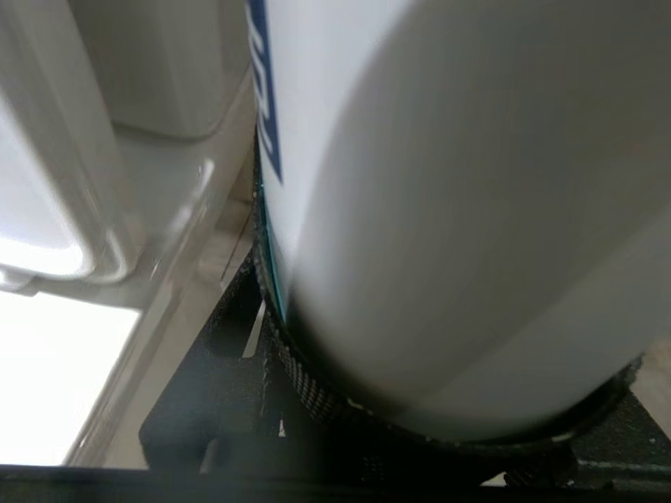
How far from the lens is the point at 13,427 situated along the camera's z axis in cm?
18.4

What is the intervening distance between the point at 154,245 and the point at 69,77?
10.9 centimetres

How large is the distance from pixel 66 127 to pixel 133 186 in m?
0.106

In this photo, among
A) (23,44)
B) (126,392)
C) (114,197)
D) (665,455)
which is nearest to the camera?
(665,455)

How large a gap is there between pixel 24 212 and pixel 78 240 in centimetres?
1.8

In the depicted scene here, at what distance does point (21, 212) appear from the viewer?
0.499 feet

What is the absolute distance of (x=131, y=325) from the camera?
0.684ft

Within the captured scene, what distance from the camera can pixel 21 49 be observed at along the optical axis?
106mm

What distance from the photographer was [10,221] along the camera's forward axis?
15.8 centimetres

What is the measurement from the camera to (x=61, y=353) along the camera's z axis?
0.650ft

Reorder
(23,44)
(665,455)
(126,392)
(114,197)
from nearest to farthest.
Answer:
1. (665,455)
2. (23,44)
3. (114,197)
4. (126,392)

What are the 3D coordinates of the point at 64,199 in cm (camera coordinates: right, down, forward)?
(-8.6, -1.6, 14.1)

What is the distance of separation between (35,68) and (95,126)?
0.091 feet

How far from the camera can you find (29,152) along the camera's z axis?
125 millimetres

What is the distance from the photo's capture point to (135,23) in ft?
0.552

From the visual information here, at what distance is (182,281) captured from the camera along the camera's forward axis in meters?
0.241

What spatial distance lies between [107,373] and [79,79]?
129 millimetres

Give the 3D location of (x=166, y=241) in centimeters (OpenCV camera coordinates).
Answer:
(-8.4, -0.5, 22.2)

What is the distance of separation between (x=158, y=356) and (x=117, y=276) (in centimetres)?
6.5

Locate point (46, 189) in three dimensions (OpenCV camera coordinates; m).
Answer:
(-0.089, -0.019, 0.138)

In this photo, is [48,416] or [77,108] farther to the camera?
[48,416]

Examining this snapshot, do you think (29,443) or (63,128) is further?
(29,443)

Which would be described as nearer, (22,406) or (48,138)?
(48,138)
